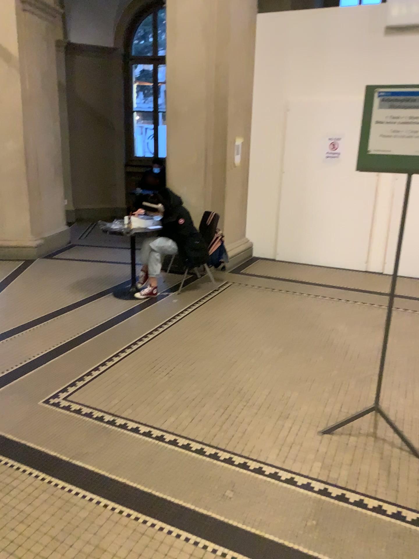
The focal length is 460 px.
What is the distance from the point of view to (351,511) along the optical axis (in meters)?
2.01

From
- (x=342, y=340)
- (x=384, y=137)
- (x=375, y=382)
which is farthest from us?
(x=342, y=340)

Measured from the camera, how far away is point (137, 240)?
4641 mm

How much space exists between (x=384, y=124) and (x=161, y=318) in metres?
2.53

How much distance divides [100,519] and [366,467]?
4.21 ft

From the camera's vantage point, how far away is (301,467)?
2.28m

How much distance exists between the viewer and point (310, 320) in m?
4.18

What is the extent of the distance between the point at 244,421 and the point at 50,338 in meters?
1.80

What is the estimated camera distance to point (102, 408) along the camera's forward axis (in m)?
2.73

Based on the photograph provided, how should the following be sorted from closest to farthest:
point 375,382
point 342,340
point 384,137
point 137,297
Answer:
point 384,137, point 375,382, point 342,340, point 137,297

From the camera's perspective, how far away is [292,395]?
9.66ft

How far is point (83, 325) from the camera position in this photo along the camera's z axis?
3936 mm

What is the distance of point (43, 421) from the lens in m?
2.60

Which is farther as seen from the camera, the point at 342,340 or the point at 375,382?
the point at 342,340

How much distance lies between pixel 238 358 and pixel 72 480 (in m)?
1.58

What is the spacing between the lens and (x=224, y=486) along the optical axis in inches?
84.4

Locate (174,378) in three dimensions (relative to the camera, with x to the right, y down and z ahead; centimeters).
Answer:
(-23, 70, 312)

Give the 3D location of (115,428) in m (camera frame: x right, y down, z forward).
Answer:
(-0.51, 0.85, 2.55)

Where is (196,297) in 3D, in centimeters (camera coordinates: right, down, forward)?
(-12, 24, 468)

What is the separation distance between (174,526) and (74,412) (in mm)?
1032

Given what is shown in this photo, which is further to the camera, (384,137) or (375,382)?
(375,382)

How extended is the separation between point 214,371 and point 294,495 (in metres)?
1.23

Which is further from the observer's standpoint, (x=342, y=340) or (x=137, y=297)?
(x=137, y=297)
